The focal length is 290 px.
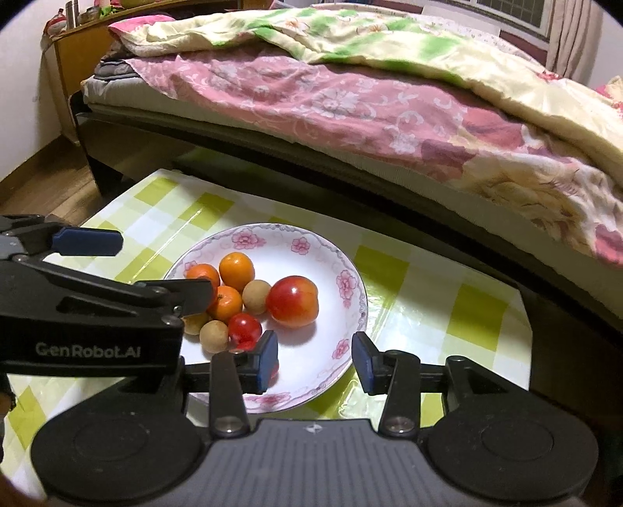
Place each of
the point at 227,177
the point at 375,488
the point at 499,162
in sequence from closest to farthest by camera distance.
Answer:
the point at 375,488, the point at 499,162, the point at 227,177

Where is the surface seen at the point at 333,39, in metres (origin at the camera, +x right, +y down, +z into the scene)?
(0.023, -0.280, 0.268)

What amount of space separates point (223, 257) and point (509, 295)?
0.274 m

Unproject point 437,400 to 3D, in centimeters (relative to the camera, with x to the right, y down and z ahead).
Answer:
(10.0, 10.4, 20.3)

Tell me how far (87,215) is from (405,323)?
0.966 metres

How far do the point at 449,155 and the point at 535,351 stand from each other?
21.6 cm

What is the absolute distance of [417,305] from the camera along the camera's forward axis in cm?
25.9

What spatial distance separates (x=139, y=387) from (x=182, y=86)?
0.373m

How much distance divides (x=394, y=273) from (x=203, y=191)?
0.271 m

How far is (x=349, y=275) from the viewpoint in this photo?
0.248 metres

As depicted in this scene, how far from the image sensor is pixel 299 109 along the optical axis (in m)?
0.232

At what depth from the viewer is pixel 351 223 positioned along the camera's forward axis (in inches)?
12.01

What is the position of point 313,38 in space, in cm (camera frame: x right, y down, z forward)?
(-0.1, -28.2, 26.9)

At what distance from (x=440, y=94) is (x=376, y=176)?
0.343ft

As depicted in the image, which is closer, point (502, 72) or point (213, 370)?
point (213, 370)

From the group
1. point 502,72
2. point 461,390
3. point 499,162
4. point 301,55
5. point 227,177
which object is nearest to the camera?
point 461,390

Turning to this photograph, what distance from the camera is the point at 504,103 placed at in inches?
7.38

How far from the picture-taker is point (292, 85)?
250 millimetres

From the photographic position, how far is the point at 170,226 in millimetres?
325

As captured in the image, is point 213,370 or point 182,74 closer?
point 213,370

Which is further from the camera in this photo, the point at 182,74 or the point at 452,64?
the point at 182,74

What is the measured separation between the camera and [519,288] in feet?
0.752

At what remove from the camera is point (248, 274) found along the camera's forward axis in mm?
251
